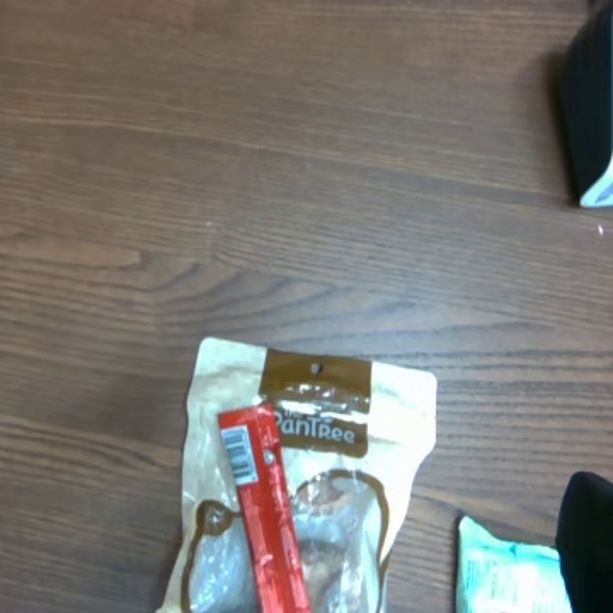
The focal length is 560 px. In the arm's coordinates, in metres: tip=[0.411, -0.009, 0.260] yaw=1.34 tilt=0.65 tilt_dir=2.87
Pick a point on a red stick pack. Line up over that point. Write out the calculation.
Red stick pack: at (249, 436)
Where the gripper would land: (246, 444)
Offset right in the picture ≈ 0.002 m
Offset up in the picture ≈ 0.005 m
Picture right, in the arm's axes = (cos(yaw), sin(yaw)) = (cos(1.34), sin(1.34)) = (0.229, 0.973)
Picture up, in the arm's axes = (-sin(yaw), cos(yaw)) = (-0.973, 0.229)
Move = offset right * picture right + offset up * picture up = 0.002 * (0.229, 0.973) + 0.005 * (-0.973, 0.229) = (-0.004, 0.003) m
New position = tip + move = (0.411, -0.009) + (-0.004, 0.003) = (0.407, -0.006) m
Distance to move = sqrt((-0.004)^2 + 0.003^2) = 0.005 m
Lined up before the move (within 0.02 m)? 0.005 < 0.02, so yes
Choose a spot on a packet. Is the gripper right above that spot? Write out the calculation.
Packet: at (355, 406)
Where the gripper would land: (246, 444)
Offset right in the picture ≈ 0.067 m
Offset up in the picture ≈ 0.023 m
Picture right, in the arm's axes = (cos(yaw), sin(yaw)) = (cos(1.34), sin(1.34)) = (0.229, 0.973)
Picture up, in the arm's axes = (-sin(yaw), cos(yaw)) = (-0.973, 0.229)
Move = offset right * picture right + offset up * picture up = 0.067 * (0.229, 0.973) + 0.023 * (-0.973, 0.229) = (-0.007, 0.070) m
New position = tip + move = (0.411, -0.009) + (-0.007, 0.070) = (0.404, 0.061) m
Distance to move = sqrt((-0.007)^2 + 0.070^2) = 0.070 m
Lined up (within 0.02 m)? 0.070 >= 0.02, so no
